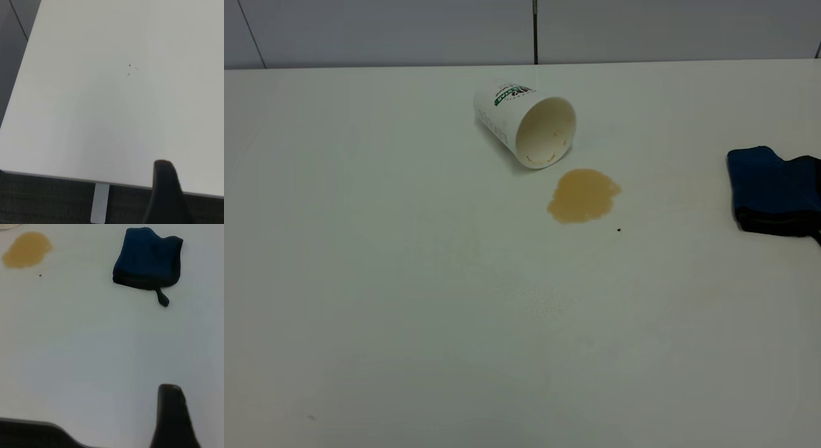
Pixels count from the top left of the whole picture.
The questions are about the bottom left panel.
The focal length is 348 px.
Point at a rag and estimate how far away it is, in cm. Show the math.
Pixel: (148, 258)
Endpoints: (120, 254), (179, 274)
Size in the image = √((179 − 120)² + (274 − 254)²) = 62 px
Real size ≈ 10.5 cm
Distance = focal length × real size ÷ size in the image = 348 × 10.5 ÷ 62 = 58.9 cm
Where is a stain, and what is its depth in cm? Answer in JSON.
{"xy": [26, 249], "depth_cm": 62.0}
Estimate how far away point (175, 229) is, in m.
0.640
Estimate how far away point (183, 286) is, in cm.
57.4
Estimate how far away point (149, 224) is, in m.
0.648
